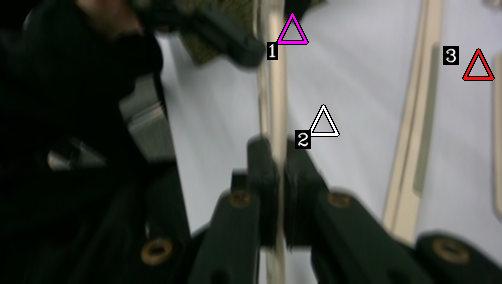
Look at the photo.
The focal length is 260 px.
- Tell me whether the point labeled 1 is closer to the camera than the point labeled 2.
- No
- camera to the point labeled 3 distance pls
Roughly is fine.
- 9 inches
